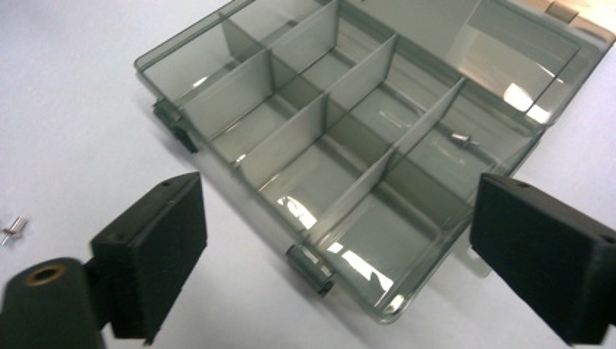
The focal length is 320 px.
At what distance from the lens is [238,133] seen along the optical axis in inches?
8.33

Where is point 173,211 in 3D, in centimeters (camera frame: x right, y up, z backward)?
(-3.2, -0.9, -7.5)

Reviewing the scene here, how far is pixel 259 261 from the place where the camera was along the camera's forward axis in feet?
0.58

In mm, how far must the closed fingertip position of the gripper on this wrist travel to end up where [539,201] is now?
60

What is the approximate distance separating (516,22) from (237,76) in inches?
8.84

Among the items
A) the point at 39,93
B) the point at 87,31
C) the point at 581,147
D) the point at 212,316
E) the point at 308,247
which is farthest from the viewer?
the point at 87,31

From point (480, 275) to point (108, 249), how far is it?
0.14 m

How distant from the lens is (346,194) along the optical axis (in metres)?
0.15

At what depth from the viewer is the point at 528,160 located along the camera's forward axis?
0.654 ft

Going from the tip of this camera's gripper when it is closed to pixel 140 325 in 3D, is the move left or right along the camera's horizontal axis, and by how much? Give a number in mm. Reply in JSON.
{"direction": "left", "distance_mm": 43}

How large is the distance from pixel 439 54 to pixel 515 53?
5.6 centimetres

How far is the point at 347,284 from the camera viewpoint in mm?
134

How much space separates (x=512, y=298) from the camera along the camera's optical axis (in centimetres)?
16.6

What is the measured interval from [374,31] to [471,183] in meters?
0.12

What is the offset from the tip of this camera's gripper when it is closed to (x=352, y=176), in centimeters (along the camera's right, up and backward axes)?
(1.9, 0.5, -8.4)

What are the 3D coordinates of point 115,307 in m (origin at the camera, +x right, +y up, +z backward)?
(-0.039, -0.027, -0.063)

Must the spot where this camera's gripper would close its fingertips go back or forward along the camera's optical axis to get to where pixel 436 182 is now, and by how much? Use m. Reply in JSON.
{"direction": "forward", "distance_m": 0.037}

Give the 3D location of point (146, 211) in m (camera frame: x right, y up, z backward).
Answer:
(-0.037, -0.009, -0.071)

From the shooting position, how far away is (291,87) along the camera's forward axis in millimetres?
199

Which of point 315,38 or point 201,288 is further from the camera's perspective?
point 315,38

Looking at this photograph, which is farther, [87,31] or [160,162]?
[87,31]

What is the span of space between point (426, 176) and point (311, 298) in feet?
0.28

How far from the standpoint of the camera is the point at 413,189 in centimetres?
17.2

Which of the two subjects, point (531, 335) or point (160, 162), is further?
point (160, 162)

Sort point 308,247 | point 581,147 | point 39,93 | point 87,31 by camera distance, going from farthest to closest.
1. point 87,31
2. point 39,93
3. point 581,147
4. point 308,247

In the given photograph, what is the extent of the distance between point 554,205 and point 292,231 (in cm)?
9.8

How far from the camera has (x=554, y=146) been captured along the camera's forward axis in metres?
0.20
